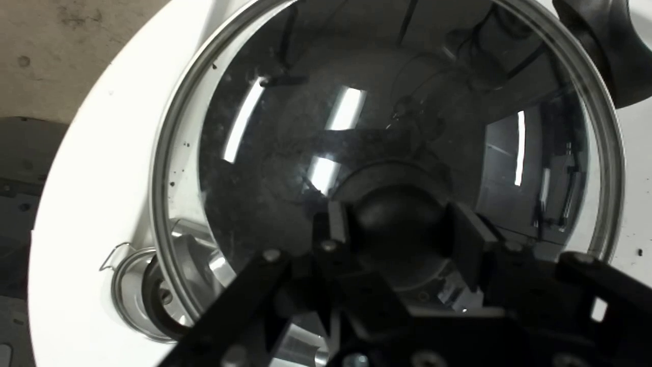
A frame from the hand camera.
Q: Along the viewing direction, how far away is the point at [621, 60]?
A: 207 millimetres
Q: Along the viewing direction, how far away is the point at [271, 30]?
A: 200 millimetres
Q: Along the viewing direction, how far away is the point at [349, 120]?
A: 198 millimetres
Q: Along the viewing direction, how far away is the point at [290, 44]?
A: 201 millimetres
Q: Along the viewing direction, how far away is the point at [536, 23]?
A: 197 millimetres
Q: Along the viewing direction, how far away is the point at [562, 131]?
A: 209 millimetres
